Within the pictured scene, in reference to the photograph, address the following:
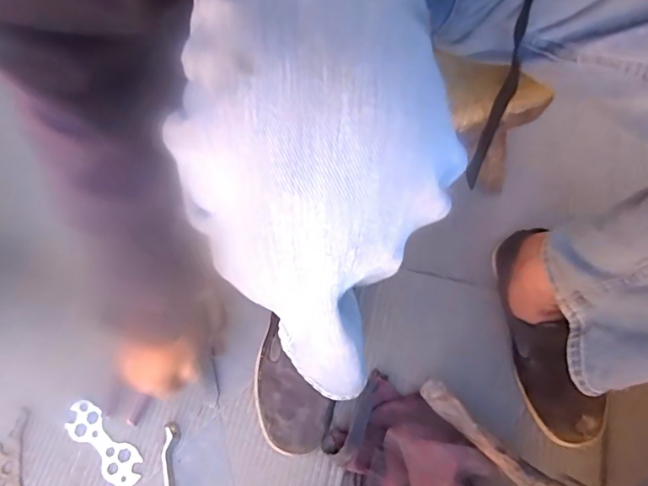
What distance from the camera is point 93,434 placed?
0.556 metres

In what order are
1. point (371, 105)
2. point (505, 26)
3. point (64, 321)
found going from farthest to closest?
point (64, 321) → point (505, 26) → point (371, 105)

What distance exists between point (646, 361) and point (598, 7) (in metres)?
0.271

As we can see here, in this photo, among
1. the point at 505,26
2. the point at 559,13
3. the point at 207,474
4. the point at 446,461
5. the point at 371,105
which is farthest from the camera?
the point at 207,474

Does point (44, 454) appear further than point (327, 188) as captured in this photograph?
Yes

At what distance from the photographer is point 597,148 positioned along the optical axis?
30.08 inches

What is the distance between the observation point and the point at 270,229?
172 millimetres

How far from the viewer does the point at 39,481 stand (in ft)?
1.751

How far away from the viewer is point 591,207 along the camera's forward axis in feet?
2.456

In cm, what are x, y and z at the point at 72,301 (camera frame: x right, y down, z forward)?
(-37.6, 8.7, 67.5)

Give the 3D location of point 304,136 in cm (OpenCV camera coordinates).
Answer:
(-0.7, -3.5, 15.9)

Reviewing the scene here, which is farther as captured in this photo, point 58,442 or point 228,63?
point 58,442

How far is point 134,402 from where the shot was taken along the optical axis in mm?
573

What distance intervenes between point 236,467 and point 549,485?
0.329 metres

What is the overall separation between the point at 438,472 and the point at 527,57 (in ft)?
1.229

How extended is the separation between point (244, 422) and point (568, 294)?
38.6 cm

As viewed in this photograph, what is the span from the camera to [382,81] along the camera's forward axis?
6.34 inches

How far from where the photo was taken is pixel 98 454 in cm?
55.2

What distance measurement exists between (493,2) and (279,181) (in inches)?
13.07

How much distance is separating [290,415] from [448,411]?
0.569 ft

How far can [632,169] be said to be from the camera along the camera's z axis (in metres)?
0.733

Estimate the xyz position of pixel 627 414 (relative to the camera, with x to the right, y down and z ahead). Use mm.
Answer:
(346, 199, 575)

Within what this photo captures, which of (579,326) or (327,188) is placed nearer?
(327,188)
